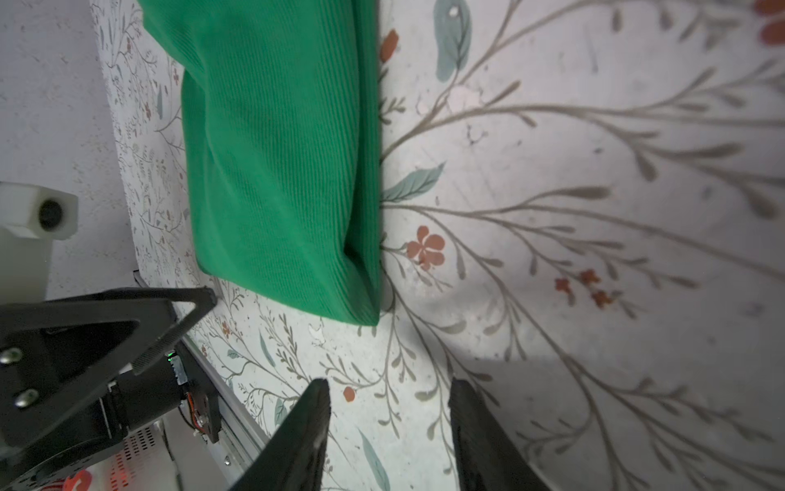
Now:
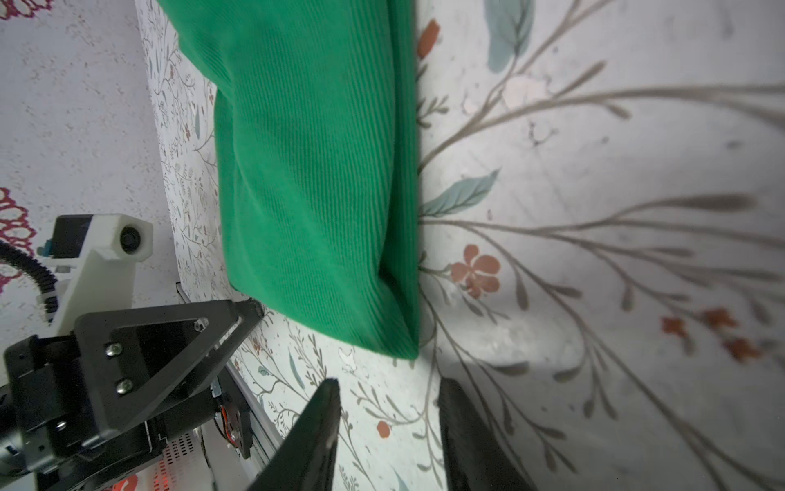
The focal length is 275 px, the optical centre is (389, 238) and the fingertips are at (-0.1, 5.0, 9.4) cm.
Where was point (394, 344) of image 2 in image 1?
[359, 314]
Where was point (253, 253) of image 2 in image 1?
[225, 234]
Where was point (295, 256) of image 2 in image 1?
[268, 236]
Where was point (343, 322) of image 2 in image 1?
[313, 295]
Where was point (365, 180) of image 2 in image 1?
[332, 167]
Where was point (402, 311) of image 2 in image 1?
[365, 285]
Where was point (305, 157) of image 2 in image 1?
[277, 144]
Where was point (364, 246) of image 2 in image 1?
[332, 226]
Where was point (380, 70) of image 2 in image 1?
[346, 71]
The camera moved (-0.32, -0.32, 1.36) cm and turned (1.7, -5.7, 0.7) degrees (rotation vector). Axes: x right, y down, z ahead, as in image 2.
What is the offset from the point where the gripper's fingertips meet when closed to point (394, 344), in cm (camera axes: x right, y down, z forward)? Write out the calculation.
Same point in image 1: (359, 314)
Lens distortion: small
With the camera's turn undone = (359, 314) rotated by (-1.7, 5.7, -0.7) degrees = (387, 323)
Disparity in y = 323 − 344 = -21 px
Pixels from centre = 323 − 238 = 85 px
Depth = (focal length × move down − pixels from centre × move ahead) / disparity = (275 × (-0.32) − 85 × 1.36) / (-21) = (-88 − 115.6) / (-21) = -203.6 / (-21) = 9.7 cm
Right of the camera ≈ 0.2 cm
Down from the camera ≈ 3.5 cm
Offset = (right, down, depth) − fingertips = (0.2, 3.5, 9.7) − (-0.1, 5.0, 9.4) = (0.3, -1.5, 0.3) cm
Is that point where the fingertips would close? maybe
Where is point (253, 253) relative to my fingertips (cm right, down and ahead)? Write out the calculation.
Same point in image 1: (225, 234)
Lens distortion: small
With the camera's turn undone = (225, 234) rotated by (-1.7, 5.7, -0.7) degrees = (260, 244)
Disparity in y = 244 − 253 = -9 px, too small to triangulate
Depth by eye ≈ 15.1 cm
Right of the camera = (x − centre x) × depth / focal length = (253 − 389) × 15.1 / 275 = -7.5 cm
Down from the camera = (y − centre y) × depth / focal length = (253 − 238) × 15.1 / 275 = 0.8 cm
Offset = (right, down, depth) − fingertips = (-7.5, 0.8, 15.1) − (-0.1, 5.0, 9.4) = (-7.4, -4.2, 5.7) cm
Is that point where the fingertips would close? no
